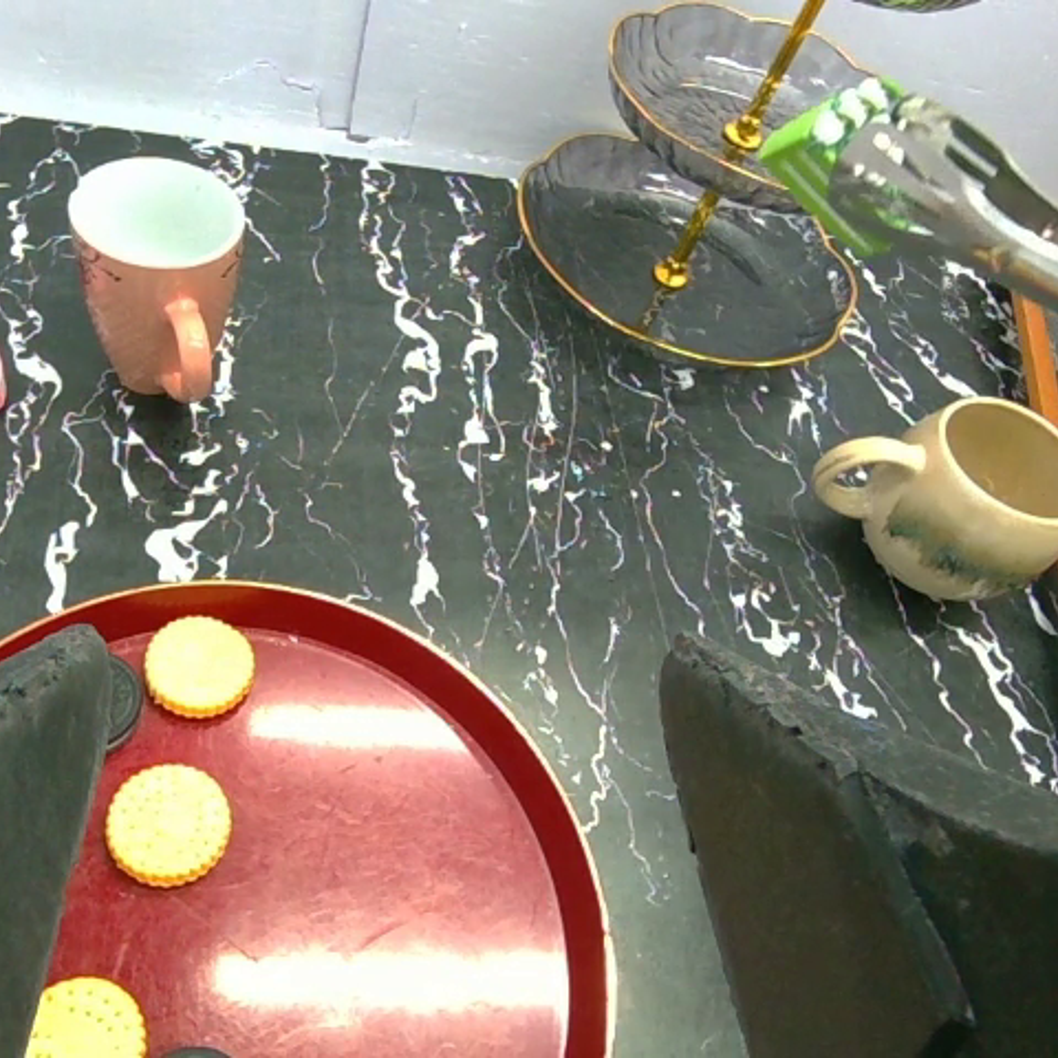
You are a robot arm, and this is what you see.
> Compute the norm of the vector from the pink-sided mug at x=157, y=214 to the beige mug at x=975, y=494.
approx. 42.7 centimeters
> For a two-finger grasp, how wide is the pink-sided mug at x=157, y=214?
approx. 7.2 centimeters
> Okay, the beige mug at x=975, y=494 versus the red tray: which one's closer to the camera?
the red tray
> distance camera the pink-sided mug at x=157, y=214
approx. 45.7 centimeters
> Please, the length of the pink-sided mug at x=157, y=214?
approx. 11.6 centimeters
